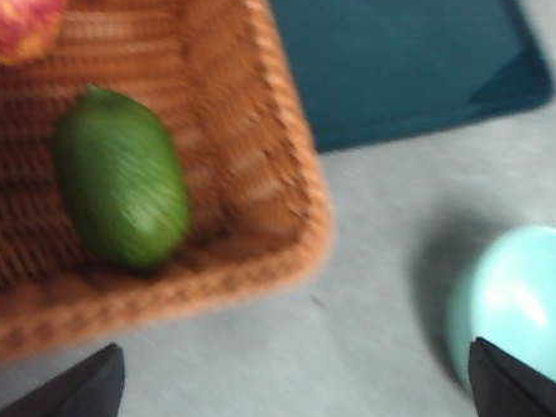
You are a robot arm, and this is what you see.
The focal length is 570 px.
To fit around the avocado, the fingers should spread 5.2 cm.
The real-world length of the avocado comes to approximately 8.9 cm.
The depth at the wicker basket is 29.2 cm.
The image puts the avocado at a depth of 24.3 cm.
